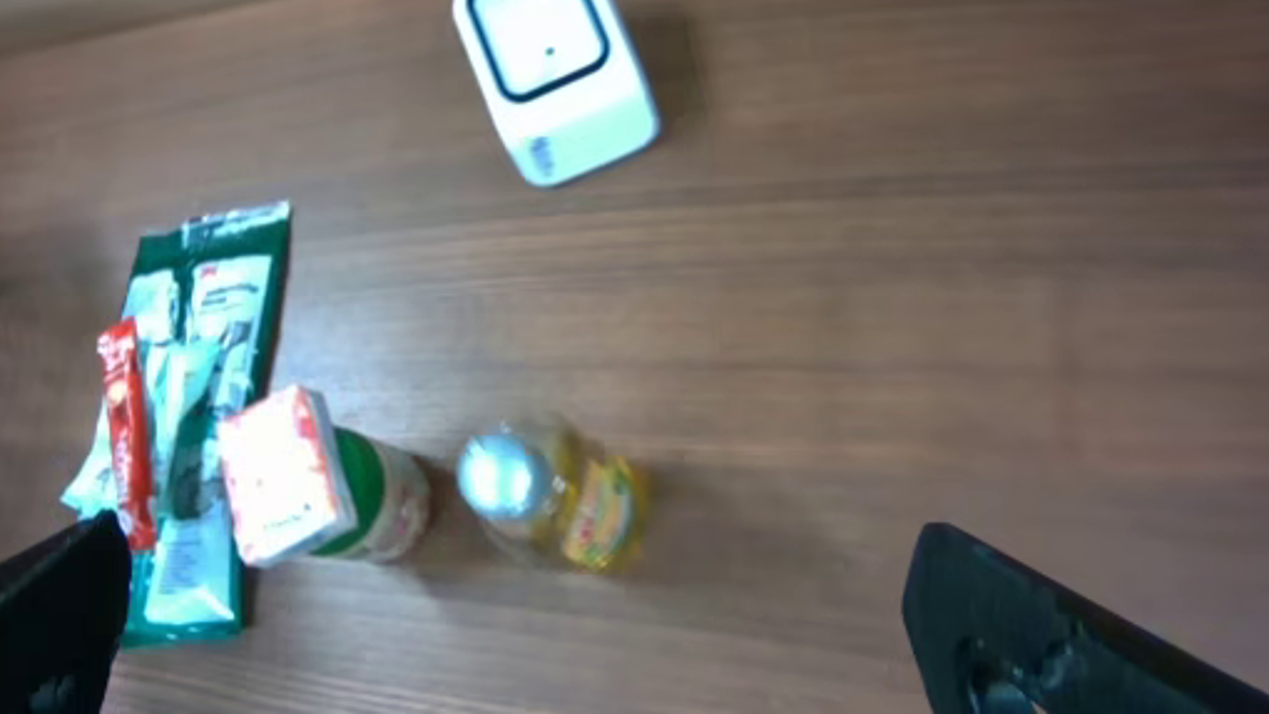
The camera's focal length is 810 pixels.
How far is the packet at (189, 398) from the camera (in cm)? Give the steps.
Physical span ≈ 28.9 cm
Opposite edges: (159, 642), (213, 217)
Span in pixels = sqrt((213 - 159)^2 + (642 - 217)^2) = 428 px
Distance = focal length * physical span / span in pixels = 810 * 28.9 / 428 = 54.7 cm
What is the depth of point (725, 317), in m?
0.453
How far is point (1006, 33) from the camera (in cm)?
46.0
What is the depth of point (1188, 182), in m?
0.401
